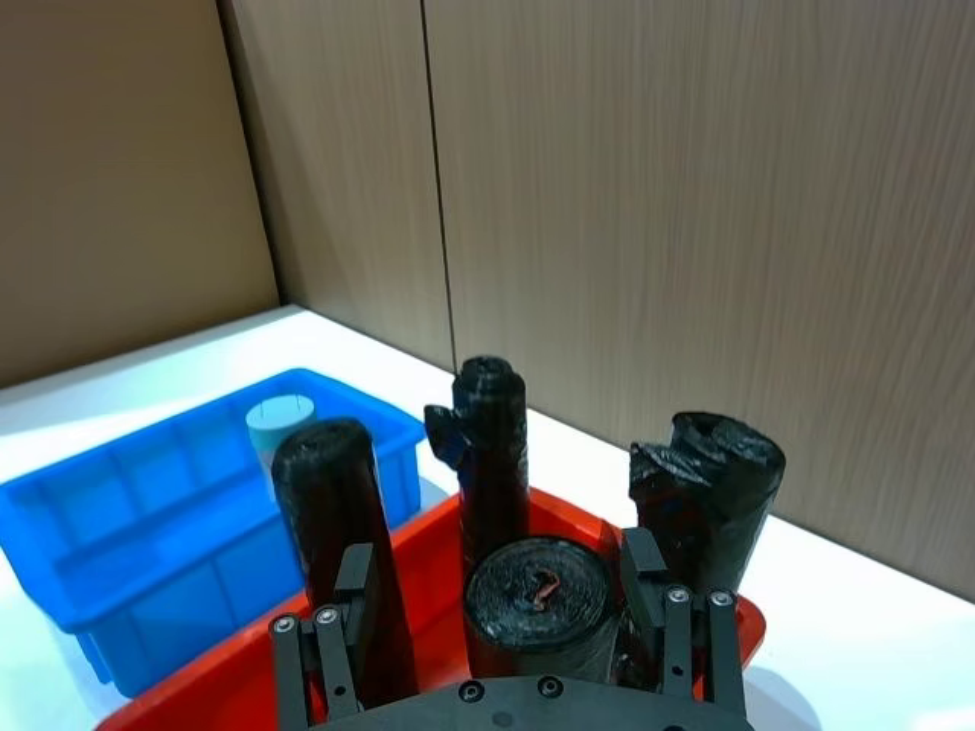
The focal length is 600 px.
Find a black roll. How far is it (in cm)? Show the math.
Position in the image: (540, 608)
Endpoints: (463, 604), (614, 610)
Size in pixels = √((614 - 463)² + (610 - 604)²) = 151 px
Real size ≈ 4.2 cm
Distance = focal length × real size / size in pixels = 600 × 4.2 / 151 = 16.7 cm
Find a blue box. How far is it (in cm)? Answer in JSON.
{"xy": [147, 541], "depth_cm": 44.0}
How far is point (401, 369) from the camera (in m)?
0.703
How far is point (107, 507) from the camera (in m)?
0.443
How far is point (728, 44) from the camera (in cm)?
35.6
